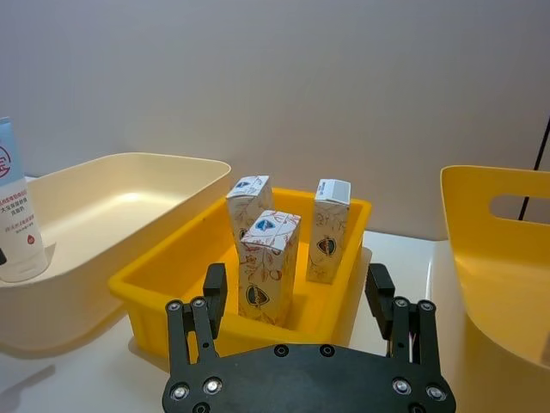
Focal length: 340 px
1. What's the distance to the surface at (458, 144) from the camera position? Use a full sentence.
The surface at (458, 144) appears at a camera distance of 407mm.
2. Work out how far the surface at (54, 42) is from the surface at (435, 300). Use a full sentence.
In the real scene, the surface at (54, 42) and the surface at (435, 300) are separated by 689mm, point to point.
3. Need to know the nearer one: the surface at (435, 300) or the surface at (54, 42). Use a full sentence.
Weighing the surface at (435, 300) against the surface at (54, 42) for camera distance, the nearer is the surface at (435, 300).
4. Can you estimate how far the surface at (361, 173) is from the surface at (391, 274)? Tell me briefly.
Straight-line distance, the surface at (391, 274) to the surface at (361, 173): 145mm.
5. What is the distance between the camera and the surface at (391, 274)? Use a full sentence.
The distance from the camera to the surface at (391, 274) is 395mm.
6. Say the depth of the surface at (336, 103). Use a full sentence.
The surface at (336, 103) sits 440mm from the camera.
